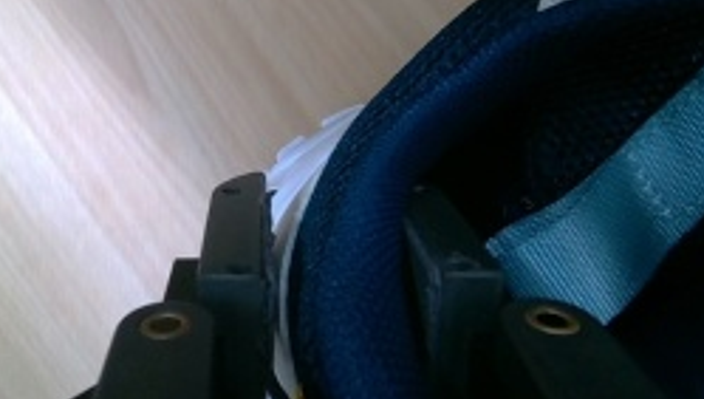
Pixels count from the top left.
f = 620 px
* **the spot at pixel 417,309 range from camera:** 8.4cm
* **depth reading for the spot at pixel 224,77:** 19.8cm
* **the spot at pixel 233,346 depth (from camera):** 7.7cm
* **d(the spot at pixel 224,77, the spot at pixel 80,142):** 5.3cm
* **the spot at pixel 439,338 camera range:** 7.9cm
